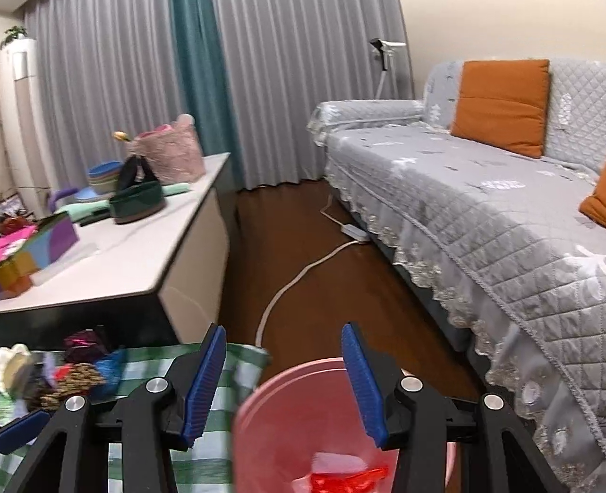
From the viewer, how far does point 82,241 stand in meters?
0.51

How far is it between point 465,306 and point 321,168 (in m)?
1.84

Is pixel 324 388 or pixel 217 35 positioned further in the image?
pixel 217 35

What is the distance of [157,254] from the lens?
1.310 feet

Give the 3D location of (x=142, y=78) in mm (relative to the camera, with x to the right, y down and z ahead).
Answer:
(-1143, -1261, 1631)

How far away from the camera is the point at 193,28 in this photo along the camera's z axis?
150.3cm

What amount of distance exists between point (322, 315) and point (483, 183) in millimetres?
583

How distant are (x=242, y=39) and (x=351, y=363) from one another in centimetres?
224.6

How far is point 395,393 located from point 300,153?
2185 millimetres

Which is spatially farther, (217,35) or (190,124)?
(217,35)

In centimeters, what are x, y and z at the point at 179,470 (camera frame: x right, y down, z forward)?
(-11.5, 21.5, 19.8)

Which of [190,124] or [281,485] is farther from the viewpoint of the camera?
[190,124]

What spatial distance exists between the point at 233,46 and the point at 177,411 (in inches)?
88.19

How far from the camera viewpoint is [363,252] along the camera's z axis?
1169 mm

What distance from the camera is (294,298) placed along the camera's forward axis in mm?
950

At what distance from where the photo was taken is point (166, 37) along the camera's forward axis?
152.5 cm

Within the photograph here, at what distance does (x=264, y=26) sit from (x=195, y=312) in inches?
81.90

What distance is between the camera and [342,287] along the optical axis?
0.98m

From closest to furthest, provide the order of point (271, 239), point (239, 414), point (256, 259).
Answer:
point (239, 414) < point (256, 259) < point (271, 239)

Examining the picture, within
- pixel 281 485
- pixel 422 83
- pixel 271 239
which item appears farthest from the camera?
pixel 422 83

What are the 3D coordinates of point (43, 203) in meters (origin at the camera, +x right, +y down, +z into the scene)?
(-1.764, -0.323, 1.376)

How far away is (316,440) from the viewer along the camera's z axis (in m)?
0.40

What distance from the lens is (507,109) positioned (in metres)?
0.82
